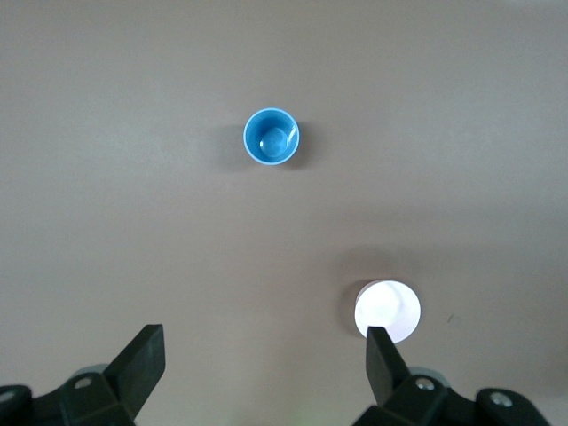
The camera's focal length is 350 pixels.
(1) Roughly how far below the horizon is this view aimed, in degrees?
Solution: 83
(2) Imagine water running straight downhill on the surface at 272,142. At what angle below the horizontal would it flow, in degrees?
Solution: 4
